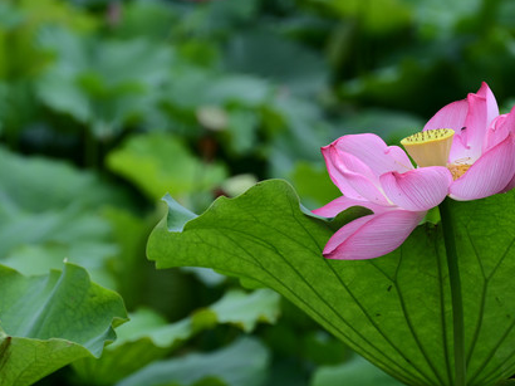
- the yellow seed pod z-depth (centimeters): 98.6
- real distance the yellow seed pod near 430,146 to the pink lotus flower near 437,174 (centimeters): 5.4
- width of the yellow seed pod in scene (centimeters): 3.4
